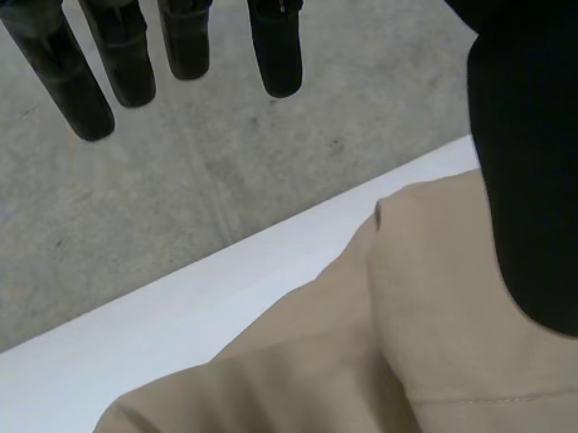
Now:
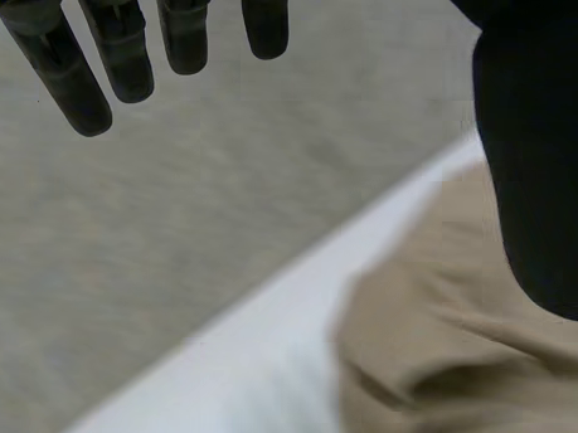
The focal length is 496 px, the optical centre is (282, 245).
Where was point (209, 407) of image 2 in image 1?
[39, 389]
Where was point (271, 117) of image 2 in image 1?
[168, 128]
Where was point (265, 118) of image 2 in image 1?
[162, 128]
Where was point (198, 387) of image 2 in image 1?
[37, 371]
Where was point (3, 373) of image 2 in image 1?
out of view
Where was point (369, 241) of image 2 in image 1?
[242, 258]
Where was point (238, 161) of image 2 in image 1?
[129, 163]
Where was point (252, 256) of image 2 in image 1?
[130, 257]
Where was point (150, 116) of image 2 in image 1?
[47, 102]
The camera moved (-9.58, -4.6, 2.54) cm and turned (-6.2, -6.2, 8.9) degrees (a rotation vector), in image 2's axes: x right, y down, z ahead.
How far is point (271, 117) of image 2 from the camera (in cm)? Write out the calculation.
In image 1: (168, 128)
Lens distortion: small
Corrected for the turn = (168, 128) rotated by (6.2, 6.2, -8.9) degrees = (200, 88)
Parallax in x = 200 - 271 = -71 px
Pixels from centre = 200 - 282 = -82 px
Depth = (focal length × move right - pixels from centre × move ahead) / parallax = (496 × (-9.58) - (-82) × 2.54) / (-71) = (-4751.68 - (-208.28)) / (-71) = -4543.4 / (-71) = 64.0 cm
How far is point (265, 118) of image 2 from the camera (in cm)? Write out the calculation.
In image 1: (162, 128)
Lens distortion: small
Corrected for the turn = (162, 128) rotated by (6.2, 6.2, -8.9) degrees = (194, 89)
Parallax in x = 194 - 265 = -71 px
Pixels from centre = 194 - 282 = -88 px
Depth = (focal length × move right - pixels from centre × move ahead) / parallax = (496 × (-9.58) - (-88) × 2.54) / (-71) = (-4751.68 - (-223.52)) / (-71) = -4528.16 / (-71) = 63.8 cm
